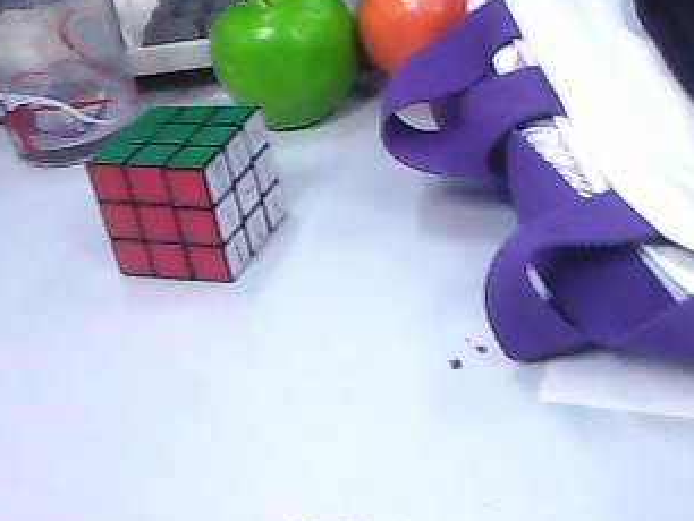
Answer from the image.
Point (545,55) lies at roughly 0.428 meters from the camera.
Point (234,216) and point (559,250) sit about 0.159 meters from each other.
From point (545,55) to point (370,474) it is 0.192 meters.
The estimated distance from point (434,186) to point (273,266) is 0.090 meters.
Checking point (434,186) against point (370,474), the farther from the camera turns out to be point (434,186).
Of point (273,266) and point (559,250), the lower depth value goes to point (559,250).
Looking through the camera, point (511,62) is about 0.431 meters away.
